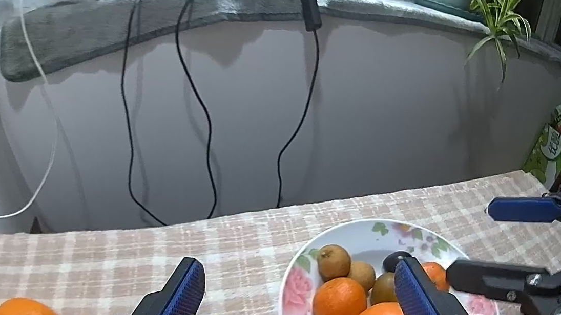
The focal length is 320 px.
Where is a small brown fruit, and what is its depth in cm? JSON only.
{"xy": [332, 260], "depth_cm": 22.7}
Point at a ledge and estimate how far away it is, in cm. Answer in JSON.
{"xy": [70, 34], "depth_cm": 27.4}
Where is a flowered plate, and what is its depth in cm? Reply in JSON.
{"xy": [370, 241], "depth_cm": 26.8}
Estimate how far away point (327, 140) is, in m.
0.510
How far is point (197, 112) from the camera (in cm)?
41.1
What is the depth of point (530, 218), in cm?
18.5
